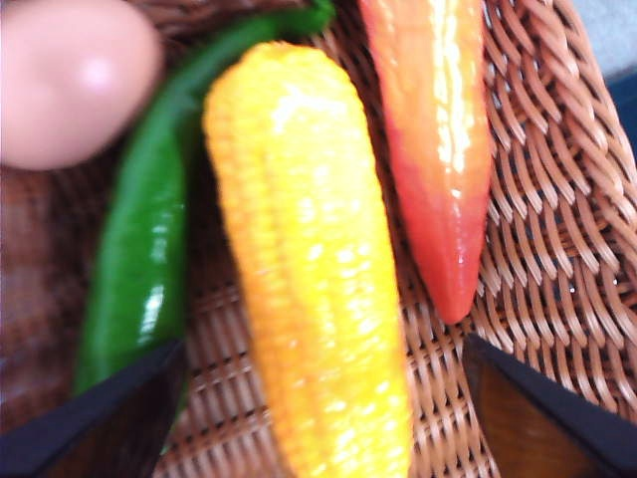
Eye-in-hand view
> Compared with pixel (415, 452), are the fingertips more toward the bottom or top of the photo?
top
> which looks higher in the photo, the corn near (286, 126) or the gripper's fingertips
the corn near (286, 126)
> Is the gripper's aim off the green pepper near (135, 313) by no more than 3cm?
no
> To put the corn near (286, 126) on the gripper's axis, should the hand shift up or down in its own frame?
up
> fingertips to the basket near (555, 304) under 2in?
no
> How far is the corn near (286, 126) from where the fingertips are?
approximately 6.0cm
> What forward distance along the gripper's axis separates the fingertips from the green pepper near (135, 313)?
approximately 0.7cm
